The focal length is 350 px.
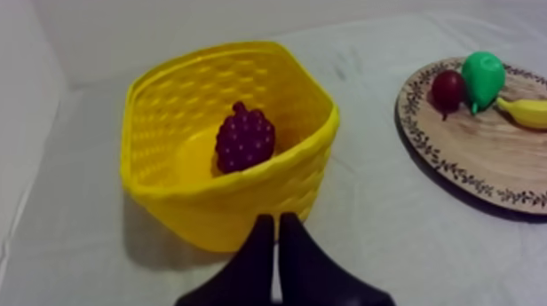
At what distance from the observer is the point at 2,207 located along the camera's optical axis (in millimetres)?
378

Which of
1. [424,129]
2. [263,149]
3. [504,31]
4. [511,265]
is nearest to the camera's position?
[511,265]

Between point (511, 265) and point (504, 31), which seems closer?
point (511, 265)

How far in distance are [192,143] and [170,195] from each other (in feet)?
0.71

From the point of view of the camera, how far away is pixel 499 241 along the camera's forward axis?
0.918ft

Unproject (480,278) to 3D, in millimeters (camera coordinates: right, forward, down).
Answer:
(190, 257, 115)

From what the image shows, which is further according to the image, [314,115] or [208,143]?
[208,143]

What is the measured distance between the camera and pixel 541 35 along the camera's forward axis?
1.883ft

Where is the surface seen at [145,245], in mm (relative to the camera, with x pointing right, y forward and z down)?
(-139, 345, 100)

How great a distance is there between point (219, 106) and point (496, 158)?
36.4 centimetres

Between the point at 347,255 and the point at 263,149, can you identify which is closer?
the point at 347,255

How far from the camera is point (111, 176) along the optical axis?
0.43 metres

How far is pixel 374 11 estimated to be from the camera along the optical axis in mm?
677

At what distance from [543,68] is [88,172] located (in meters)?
0.80

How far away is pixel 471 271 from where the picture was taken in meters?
0.27

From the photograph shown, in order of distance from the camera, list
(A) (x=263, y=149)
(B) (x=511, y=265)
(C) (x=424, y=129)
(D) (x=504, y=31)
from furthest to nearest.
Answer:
(D) (x=504, y=31)
(C) (x=424, y=129)
(A) (x=263, y=149)
(B) (x=511, y=265)

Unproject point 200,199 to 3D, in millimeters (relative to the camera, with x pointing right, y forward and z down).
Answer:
(-53, 244, 33)

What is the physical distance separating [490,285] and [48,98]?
2.473 ft

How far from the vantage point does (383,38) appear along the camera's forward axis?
2.007ft

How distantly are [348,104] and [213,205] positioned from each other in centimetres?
29.0

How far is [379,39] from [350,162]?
0.34m

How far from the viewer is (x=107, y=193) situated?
412 mm

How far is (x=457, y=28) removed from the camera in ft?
2.02
